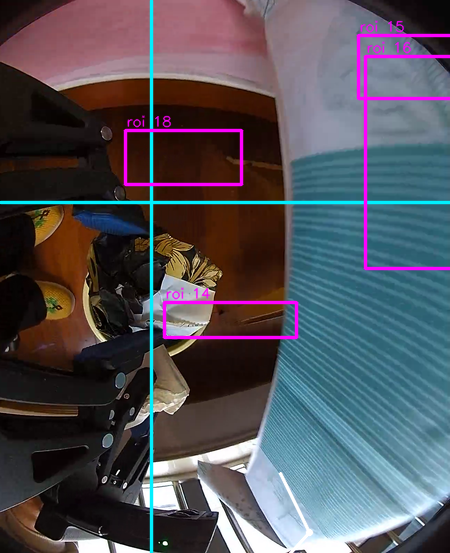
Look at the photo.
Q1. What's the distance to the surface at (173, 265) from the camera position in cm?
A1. 9.8 centimetres

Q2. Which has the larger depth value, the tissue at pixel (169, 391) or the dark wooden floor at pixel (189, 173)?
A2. the dark wooden floor

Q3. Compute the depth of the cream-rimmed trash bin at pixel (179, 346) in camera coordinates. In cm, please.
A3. 40.7 centimetres

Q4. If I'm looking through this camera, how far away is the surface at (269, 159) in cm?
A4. 60.6 centimetres

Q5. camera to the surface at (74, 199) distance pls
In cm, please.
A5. 5.3 centimetres

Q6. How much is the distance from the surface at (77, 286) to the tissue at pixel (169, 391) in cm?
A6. 55.7 centimetres

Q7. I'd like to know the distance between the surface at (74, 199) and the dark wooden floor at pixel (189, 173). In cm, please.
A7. 58.6 centimetres

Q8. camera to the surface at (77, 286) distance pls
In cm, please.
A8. 54.7 centimetres

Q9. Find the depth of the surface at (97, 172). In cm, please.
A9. 5.8 centimetres

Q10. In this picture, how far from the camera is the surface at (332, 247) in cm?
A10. 7.8 centimetres

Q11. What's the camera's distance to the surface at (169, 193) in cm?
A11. 55.9 centimetres

